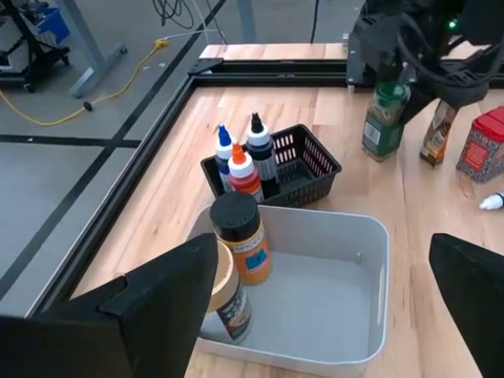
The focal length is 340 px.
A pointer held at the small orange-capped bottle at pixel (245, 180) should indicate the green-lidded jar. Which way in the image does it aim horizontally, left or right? Right.
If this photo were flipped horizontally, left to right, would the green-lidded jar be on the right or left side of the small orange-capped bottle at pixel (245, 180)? Left.
